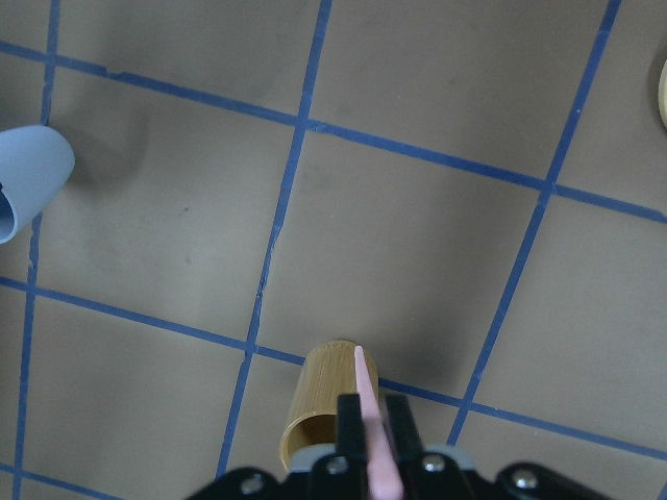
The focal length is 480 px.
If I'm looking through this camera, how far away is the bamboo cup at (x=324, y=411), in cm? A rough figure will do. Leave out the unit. 38
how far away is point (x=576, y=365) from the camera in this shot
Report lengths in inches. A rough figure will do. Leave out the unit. 19
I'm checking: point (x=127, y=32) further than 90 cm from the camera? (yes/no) no
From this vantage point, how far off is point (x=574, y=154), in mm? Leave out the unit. 440
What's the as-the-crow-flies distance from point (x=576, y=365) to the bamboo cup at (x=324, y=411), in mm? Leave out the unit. 276
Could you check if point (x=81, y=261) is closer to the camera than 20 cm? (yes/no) no
